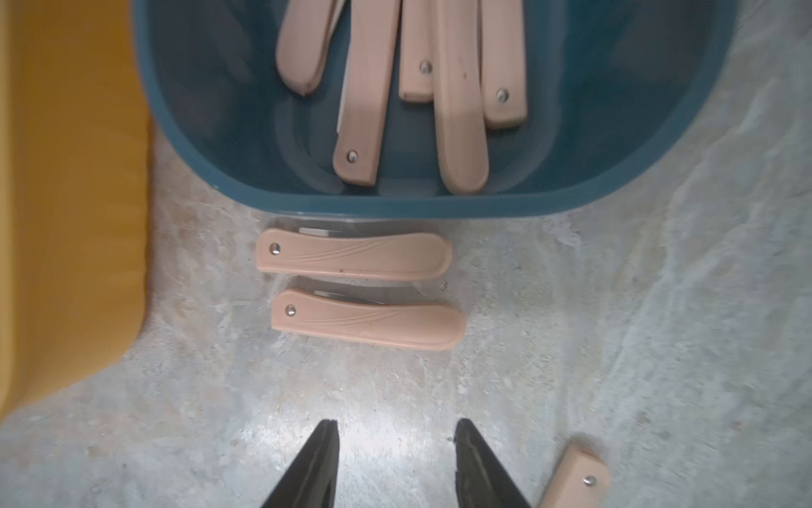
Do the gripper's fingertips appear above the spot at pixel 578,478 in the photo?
yes

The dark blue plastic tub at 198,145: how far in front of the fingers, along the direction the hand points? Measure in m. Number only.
0.035

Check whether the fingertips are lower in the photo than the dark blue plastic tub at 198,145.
yes

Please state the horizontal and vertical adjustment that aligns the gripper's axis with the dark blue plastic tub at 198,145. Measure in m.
0.064 left, 0.080 up

